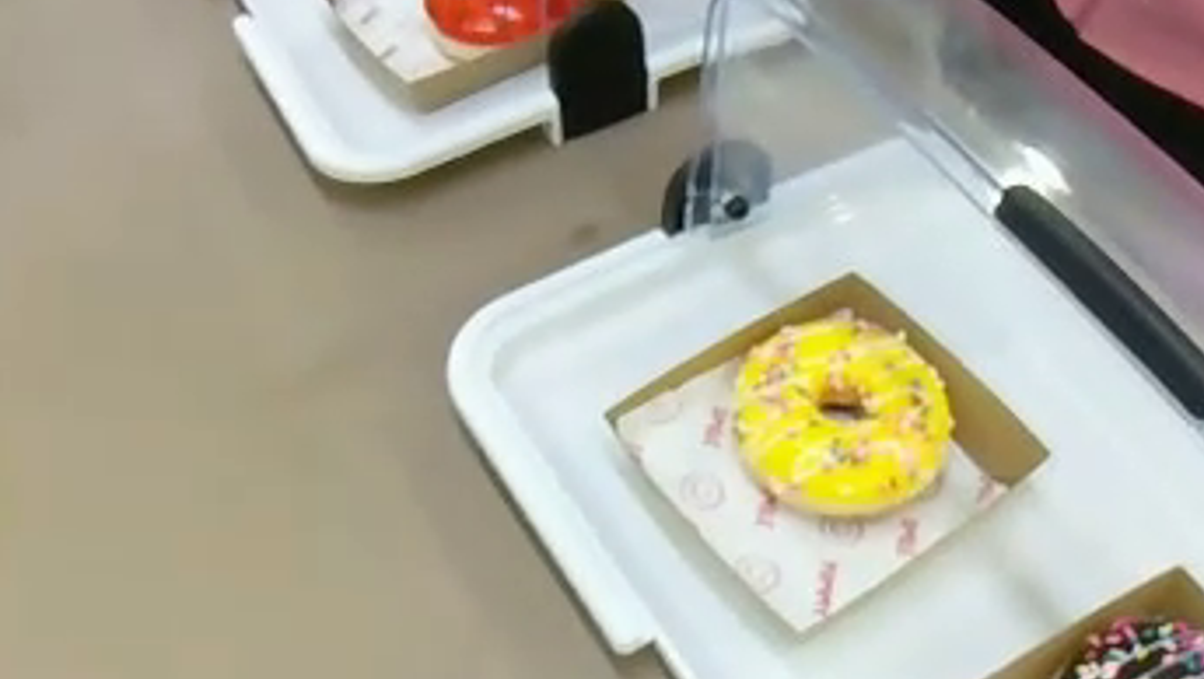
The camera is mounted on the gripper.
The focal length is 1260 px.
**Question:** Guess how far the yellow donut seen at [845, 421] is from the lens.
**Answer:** 54.9 centimetres

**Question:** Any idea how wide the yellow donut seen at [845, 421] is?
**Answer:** 9.1 centimetres

